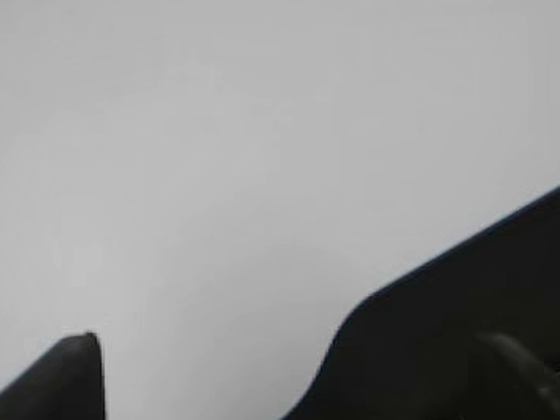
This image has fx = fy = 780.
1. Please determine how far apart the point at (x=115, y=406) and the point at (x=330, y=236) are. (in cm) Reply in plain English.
approx 11.0 cm
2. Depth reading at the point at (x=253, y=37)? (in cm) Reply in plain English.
Looks like 36.1 cm.
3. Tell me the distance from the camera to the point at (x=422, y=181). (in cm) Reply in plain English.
It's roughly 34.0 cm from the lens.
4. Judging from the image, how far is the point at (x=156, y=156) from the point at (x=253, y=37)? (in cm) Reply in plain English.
Straight line: 7.4 cm.
